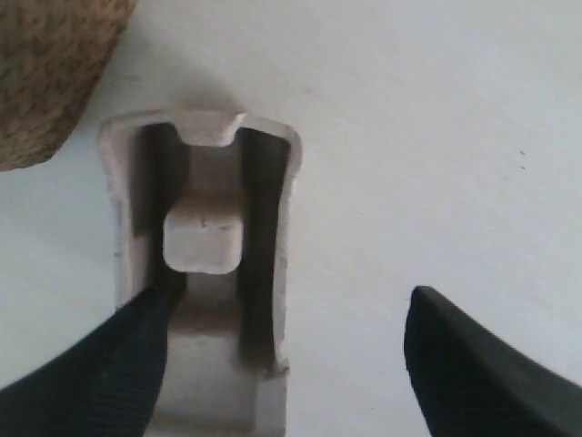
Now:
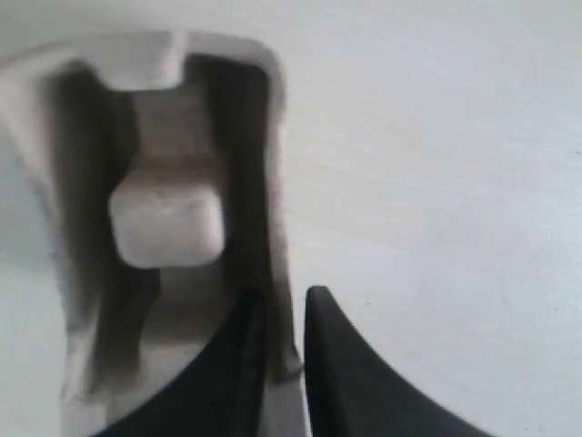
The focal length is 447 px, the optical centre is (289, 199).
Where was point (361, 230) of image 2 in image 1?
[544, 299]
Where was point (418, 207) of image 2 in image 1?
out of view
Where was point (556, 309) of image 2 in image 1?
out of view
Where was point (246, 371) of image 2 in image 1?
on the gripper
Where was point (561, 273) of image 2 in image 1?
out of view
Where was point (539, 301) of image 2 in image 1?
out of view
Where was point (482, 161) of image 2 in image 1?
out of view
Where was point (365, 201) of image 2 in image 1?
[556, 277]
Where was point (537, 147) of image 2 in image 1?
out of view
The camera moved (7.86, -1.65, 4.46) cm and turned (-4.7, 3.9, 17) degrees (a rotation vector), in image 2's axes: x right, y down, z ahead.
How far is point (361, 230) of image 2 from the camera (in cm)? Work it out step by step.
Same point in image 1: (544, 299)
Lens distortion: small
With the camera's turn undone = (544, 299) rotated by (4.7, -3.9, -17) degrees = (515, 188)
Parallax in x = 515 − 361 = 154 px
Pixels from centre = 515 − 289 = 226 px
Depth = (focal length × move right − pixels from centre × move ahead) / parallax = (447 × 7.86 − 226 × 4.46) / 154 = (3513.42 − 1007.96) / 154 = 2505.46 / 154 = 16.3 cm
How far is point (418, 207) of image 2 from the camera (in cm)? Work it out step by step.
Same point in image 1: out of view, so can't triangulate
Depth by eye ≈ 16.6 cm
